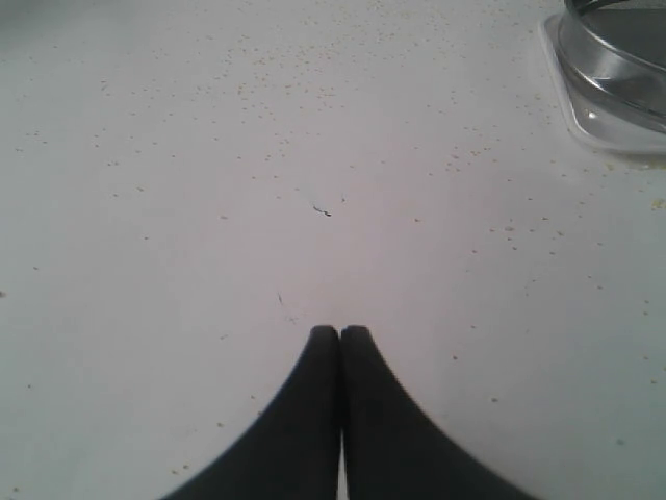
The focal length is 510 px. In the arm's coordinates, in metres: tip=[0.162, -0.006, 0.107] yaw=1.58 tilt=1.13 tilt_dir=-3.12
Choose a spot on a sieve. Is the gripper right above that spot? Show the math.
Sieve: at (624, 53)
Spot straight below the gripper: below the image
Offset right in the image ≈ 0.183 m
Offset up in the image ≈ 0.246 m
Image right, in the arm's axes = (cos(yaw), sin(yaw)) = (cos(1.58), sin(1.58)) = (-0.009, 1.000)
Image up, in the arm's axes = (-sin(yaw), cos(yaw)) = (-1.000, -0.009)
Move = offset right × image right + offset up × image up = 0.183 × (-0.009, 1.000) + 0.246 × (-1.000, -0.009) = (-0.248, 0.181) m
New position = tip + move = (0.162, -0.006) + (-0.248, 0.181) = (-0.086, 0.175) m
Distance to move = √((-0.248)² + 0.181²) = 0.307 m
Lined up (within 0.02 m)? 0.307 ≥ 0.02, so no
